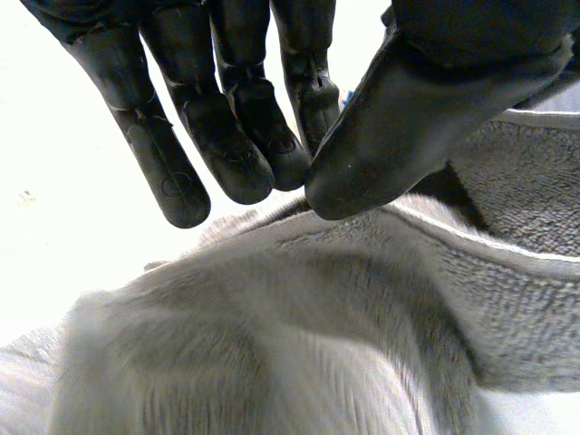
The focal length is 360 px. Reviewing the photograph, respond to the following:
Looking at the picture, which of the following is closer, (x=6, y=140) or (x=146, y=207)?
(x=6, y=140)

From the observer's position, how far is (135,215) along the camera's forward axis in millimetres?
712

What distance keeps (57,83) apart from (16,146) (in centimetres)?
12.4

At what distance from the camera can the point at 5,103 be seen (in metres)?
0.530

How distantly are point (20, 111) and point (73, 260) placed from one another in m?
0.252

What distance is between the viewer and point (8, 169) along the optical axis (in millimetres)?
538

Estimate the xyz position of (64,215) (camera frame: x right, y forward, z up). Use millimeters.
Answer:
(-388, 606, 9)

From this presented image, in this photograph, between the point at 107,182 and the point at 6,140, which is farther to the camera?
the point at 107,182

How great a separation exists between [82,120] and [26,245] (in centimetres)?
22.9

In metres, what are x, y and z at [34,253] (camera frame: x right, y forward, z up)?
(-0.379, 0.522, -0.049)

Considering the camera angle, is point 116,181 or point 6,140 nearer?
point 6,140

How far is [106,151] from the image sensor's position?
2.150 ft

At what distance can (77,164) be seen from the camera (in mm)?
617

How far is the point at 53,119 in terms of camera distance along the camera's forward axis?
1.909 feet

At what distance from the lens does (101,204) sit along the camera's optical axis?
2.153 feet

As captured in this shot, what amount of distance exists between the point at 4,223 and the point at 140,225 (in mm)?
200

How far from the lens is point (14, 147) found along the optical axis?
0.541 metres
